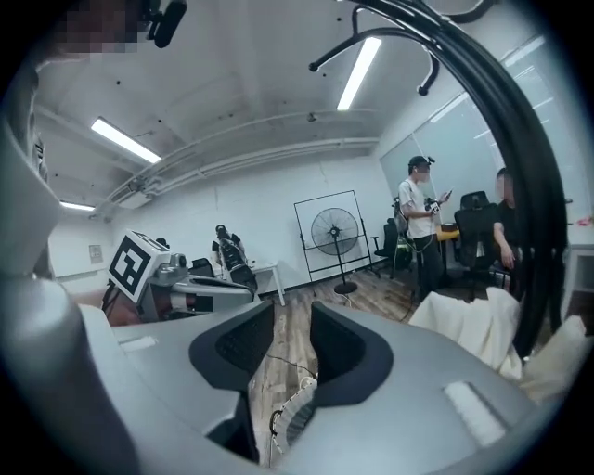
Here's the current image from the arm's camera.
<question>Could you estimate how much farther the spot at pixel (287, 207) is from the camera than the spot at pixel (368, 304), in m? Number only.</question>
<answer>1.25</answer>
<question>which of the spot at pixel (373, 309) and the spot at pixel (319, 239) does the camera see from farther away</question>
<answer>spot at pixel (319, 239)</answer>
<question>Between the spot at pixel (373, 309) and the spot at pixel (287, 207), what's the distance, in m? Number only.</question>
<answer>2.36</answer>
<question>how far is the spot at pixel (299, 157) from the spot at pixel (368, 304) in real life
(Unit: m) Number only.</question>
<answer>3.15</answer>
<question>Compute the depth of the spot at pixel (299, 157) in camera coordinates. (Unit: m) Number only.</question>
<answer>2.97</answer>
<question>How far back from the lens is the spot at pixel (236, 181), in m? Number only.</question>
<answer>2.87</answer>
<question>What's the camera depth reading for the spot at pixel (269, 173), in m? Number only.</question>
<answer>2.92</answer>
